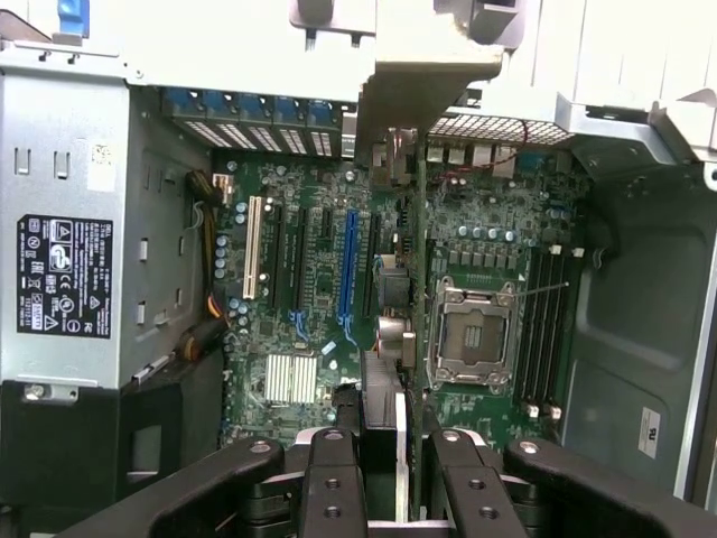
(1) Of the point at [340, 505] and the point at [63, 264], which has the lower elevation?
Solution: point at [63, 264]
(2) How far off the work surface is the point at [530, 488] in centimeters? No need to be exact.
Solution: 28
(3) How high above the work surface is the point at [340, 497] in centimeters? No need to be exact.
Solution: 29
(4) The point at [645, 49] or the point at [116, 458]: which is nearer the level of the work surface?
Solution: point at [645, 49]
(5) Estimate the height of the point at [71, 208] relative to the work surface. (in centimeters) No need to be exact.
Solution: 14
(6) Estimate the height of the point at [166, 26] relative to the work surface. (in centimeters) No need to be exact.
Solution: 0
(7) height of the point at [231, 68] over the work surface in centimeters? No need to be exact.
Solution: 15
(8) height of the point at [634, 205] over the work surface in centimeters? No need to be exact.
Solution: 6
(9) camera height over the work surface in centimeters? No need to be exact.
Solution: 38
